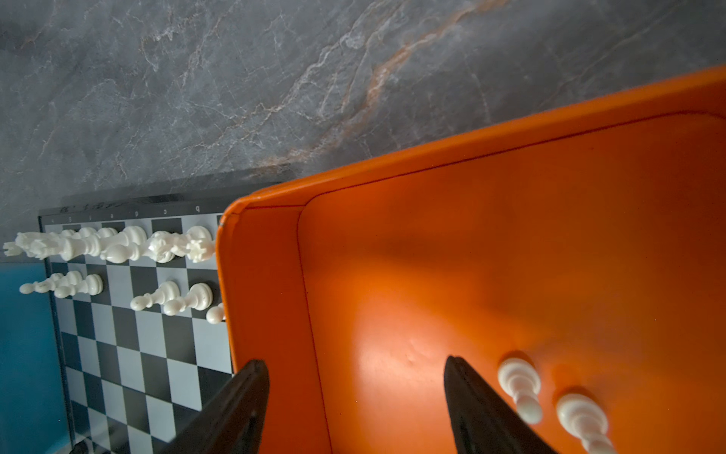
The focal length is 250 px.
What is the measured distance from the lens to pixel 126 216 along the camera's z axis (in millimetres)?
188

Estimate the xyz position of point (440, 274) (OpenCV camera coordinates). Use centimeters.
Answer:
(4.1, 2.2, 12.1)

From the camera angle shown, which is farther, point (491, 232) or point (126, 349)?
point (126, 349)

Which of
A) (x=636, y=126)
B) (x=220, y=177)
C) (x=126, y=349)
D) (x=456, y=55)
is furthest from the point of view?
(x=126, y=349)

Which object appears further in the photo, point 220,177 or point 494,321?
point 220,177

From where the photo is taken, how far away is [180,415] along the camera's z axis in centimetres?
18.4

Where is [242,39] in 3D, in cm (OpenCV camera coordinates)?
(-7.0, -10.8, 15.6)

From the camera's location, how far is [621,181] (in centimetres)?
9.4

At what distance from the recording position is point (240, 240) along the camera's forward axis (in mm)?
107

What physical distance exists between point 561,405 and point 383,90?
0.503 feet

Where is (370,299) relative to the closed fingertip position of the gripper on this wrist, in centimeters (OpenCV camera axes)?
(0.9, -1.4, 3.9)

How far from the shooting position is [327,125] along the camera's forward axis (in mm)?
140

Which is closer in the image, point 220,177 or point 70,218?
point 220,177

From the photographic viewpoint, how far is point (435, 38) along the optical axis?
4.60 inches

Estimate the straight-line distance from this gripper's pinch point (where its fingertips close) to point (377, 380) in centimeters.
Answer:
5.2

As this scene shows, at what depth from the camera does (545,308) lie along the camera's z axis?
4.20 inches

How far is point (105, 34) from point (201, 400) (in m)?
0.277

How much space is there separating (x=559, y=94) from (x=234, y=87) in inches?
6.83

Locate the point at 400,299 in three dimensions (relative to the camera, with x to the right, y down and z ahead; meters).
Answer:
(0.023, 0.035, 0.128)

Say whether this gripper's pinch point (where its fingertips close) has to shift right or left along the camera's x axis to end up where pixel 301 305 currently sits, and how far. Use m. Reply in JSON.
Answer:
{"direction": "left", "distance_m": 0.029}

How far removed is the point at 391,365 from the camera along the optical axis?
0.133 metres

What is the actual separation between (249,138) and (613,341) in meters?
0.202

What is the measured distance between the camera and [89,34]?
21.3 cm

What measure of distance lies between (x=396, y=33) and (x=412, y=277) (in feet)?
0.365

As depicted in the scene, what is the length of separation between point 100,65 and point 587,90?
1.087 ft

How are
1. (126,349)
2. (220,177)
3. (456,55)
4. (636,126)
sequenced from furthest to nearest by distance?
(126,349) > (220,177) > (456,55) > (636,126)

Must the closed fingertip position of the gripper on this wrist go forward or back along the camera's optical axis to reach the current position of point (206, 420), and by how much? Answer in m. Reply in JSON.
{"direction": "back", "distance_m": 0.030}
